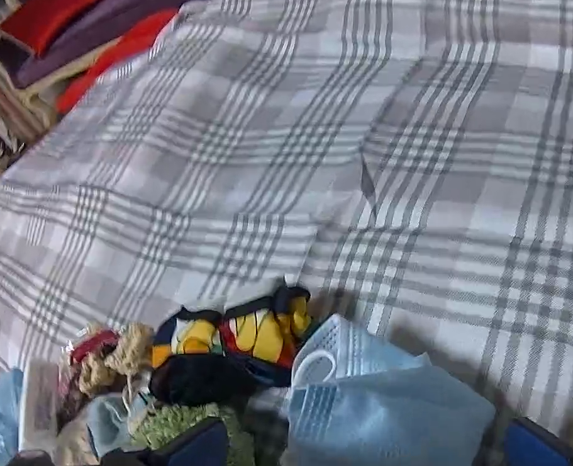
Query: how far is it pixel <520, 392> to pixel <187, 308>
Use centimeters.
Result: 16.7 cm.
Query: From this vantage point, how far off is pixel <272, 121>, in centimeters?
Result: 38.6 cm.
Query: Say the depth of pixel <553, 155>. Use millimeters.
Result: 240 mm.
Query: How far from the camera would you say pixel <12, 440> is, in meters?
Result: 0.289 m.
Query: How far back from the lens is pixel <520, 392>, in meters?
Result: 0.168 m.
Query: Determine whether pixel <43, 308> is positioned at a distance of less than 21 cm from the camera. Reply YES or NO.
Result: NO.
